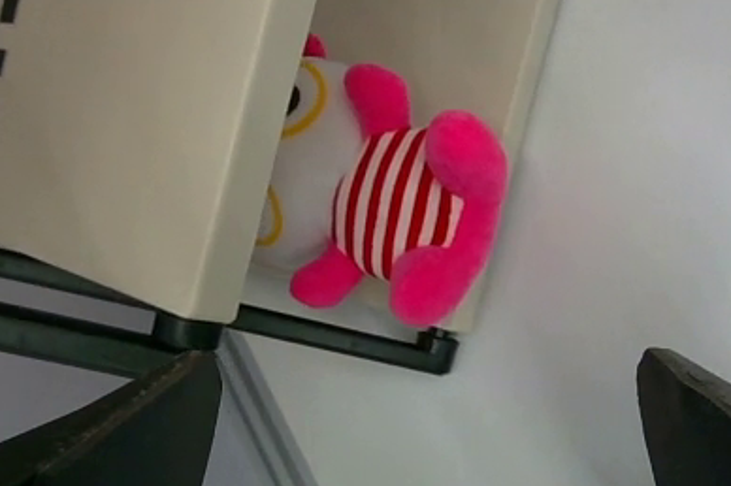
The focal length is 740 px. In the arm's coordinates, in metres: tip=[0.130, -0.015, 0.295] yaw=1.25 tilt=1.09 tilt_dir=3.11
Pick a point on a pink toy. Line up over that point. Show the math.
Pink toy: pixel (421, 198)
Going straight down, the gripper lands at: (686, 376)
Gap right in the picture ≈ -0.111 m
Gap up in the picture ≈ 0.092 m
Picture right, in the arm's axes = (cos(yaw), sin(yaw)) = (cos(1.25), sin(1.25)) = (0.315, 0.949)
Picture up, in the arm's axes = (-sin(yaw), cos(yaw)) = (-0.949, 0.315)
Move = gap right * picture right + gap up * picture up = -0.111 * (0.315, 0.949) + 0.092 * (-0.949, 0.315) = (-0.122, -0.076) m
New position = tip + move = (0.130, -0.015) + (-0.122, -0.076) = (0.008, -0.091) m
Distance to move = sqrt((-0.122)^2 + (-0.076)^2) = 0.144 m
Already lined up (within 0.02 m)? 0.144 >= 0.02, so no
